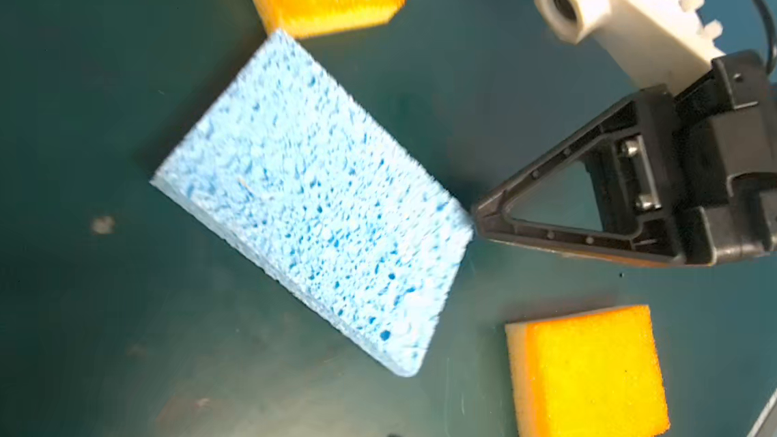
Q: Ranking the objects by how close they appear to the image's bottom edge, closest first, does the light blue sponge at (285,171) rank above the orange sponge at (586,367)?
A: no
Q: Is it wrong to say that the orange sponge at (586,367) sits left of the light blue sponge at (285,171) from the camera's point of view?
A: yes
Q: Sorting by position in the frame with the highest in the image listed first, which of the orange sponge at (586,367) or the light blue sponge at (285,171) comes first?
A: the light blue sponge
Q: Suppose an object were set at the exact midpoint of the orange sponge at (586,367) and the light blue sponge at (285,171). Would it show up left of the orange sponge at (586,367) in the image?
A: yes
